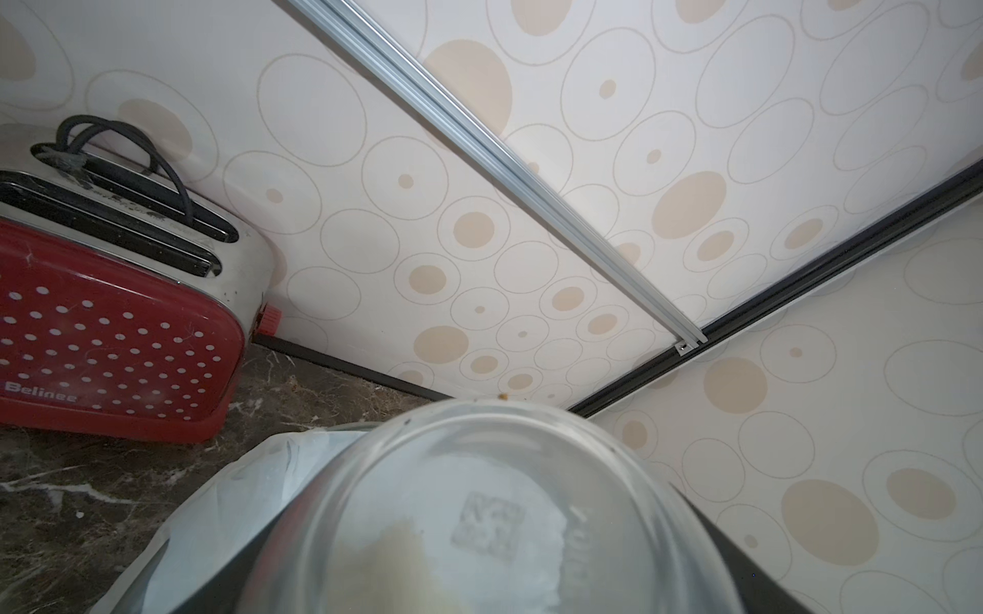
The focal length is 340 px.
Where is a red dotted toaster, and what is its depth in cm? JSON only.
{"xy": [131, 295], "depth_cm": 27.6}
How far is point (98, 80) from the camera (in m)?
0.315
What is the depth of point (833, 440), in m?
0.546
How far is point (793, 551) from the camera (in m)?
0.533
